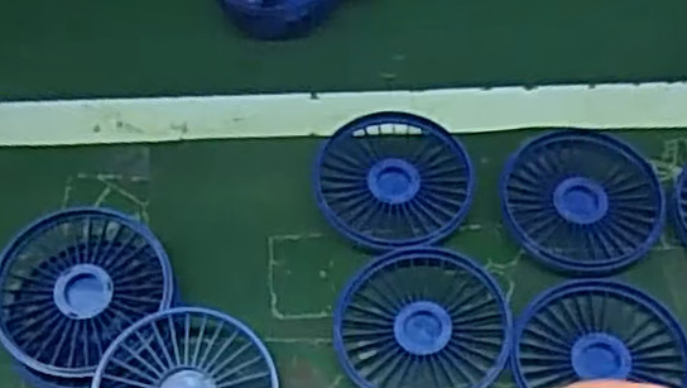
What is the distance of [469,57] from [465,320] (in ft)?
2.06

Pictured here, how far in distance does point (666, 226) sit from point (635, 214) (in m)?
0.02

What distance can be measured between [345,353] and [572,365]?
11.3 cm

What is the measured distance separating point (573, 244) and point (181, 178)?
22.5 centimetres

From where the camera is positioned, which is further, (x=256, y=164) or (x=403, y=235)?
(x=256, y=164)

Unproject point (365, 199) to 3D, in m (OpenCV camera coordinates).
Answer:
(0.013, 0.004, 0.478)

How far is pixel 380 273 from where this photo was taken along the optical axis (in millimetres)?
451

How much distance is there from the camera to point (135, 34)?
91.8 centimetres

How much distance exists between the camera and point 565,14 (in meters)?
1.00

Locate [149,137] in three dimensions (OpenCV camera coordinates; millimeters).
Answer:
(-115, -33, 532)

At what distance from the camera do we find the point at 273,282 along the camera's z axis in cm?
46.3

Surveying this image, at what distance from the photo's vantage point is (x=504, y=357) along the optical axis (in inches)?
16.40

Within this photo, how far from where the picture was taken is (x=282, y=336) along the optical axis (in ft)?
1.46

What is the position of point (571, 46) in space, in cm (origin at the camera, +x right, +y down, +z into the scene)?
(26.3, -16.7, 100.4)

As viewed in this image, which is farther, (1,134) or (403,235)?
(1,134)

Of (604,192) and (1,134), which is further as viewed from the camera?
(1,134)

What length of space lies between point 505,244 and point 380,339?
9.1 centimetres

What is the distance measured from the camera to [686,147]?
496 millimetres

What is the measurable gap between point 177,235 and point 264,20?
7.08 inches

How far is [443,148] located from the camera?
1.621 ft

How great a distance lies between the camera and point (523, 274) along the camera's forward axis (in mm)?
459
